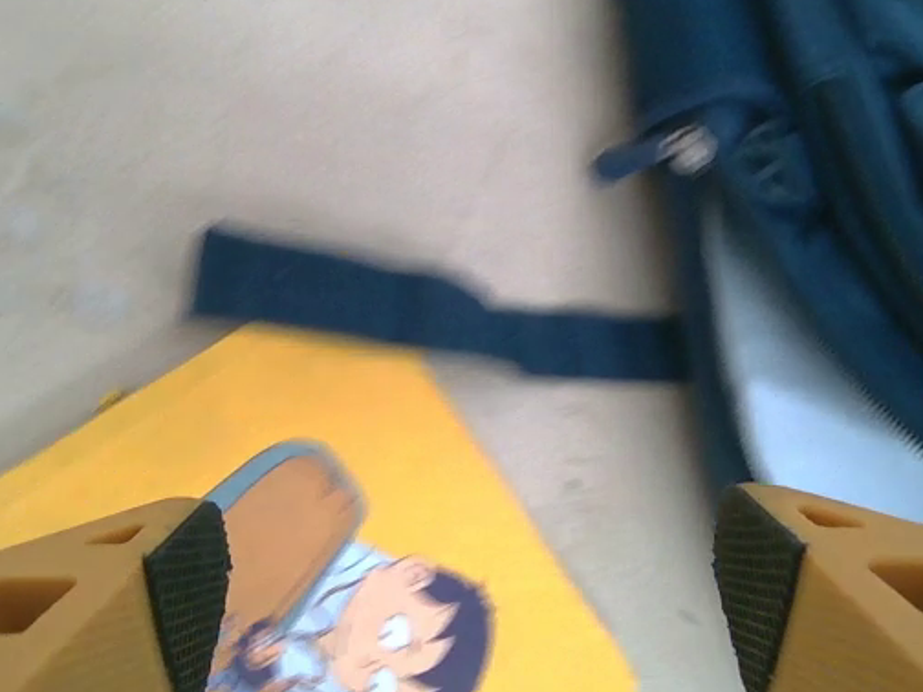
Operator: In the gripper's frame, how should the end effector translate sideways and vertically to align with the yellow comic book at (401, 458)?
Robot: 2 cm to the left, 6 cm down
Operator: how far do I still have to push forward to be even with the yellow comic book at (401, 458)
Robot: ~8 cm
